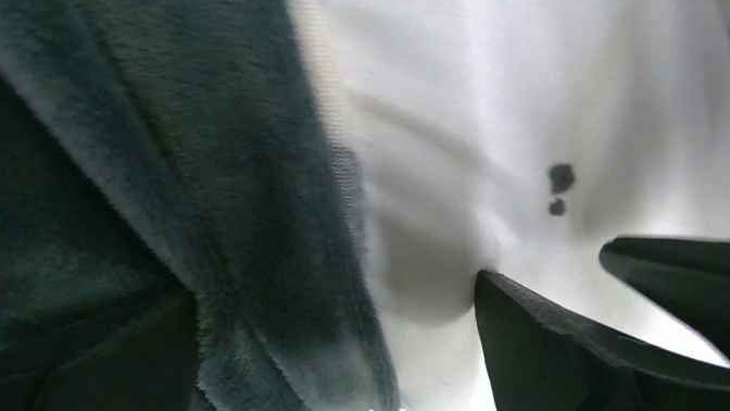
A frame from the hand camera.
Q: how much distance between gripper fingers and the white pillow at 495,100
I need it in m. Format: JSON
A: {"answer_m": 0.069}
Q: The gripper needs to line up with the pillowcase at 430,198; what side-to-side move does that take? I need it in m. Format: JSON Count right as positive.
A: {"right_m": 0.025}
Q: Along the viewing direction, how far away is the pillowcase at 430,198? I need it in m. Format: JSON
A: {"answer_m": 0.130}
